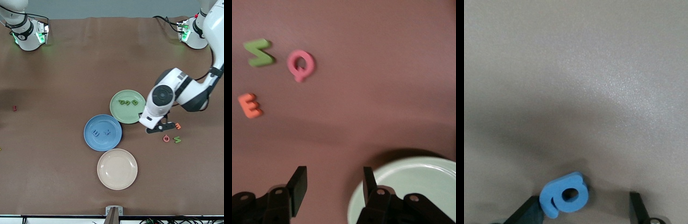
**Question:** How far apart are the jaw tips and the blue letter at 564,195? Reply in plain English.
**Answer:** That's about 0.030 metres.

